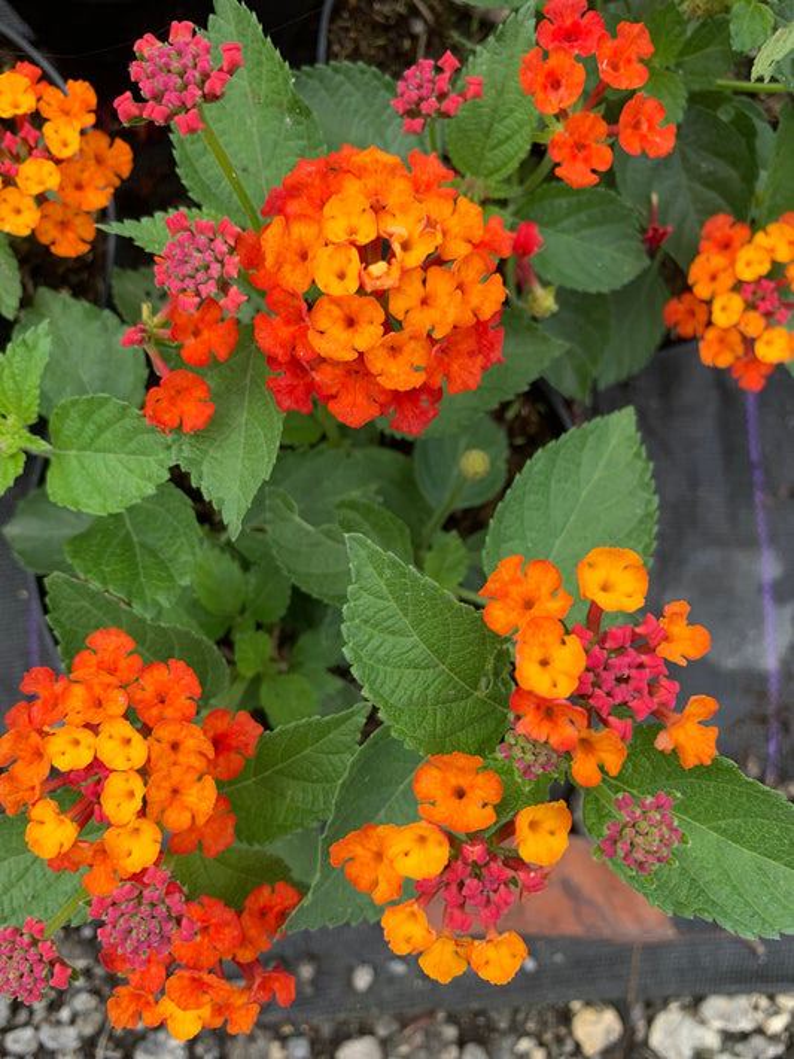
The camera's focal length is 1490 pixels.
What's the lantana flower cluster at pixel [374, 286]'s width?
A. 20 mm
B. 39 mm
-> B
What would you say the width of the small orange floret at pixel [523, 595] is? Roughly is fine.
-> 12 mm
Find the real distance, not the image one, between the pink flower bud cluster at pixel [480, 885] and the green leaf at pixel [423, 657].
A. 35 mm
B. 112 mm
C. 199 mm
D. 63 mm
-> A
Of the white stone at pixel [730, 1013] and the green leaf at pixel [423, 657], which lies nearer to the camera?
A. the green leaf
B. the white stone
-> A
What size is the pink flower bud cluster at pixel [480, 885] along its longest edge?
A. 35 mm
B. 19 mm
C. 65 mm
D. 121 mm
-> B
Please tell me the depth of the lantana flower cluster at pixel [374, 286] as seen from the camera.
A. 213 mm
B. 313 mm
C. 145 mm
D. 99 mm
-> A
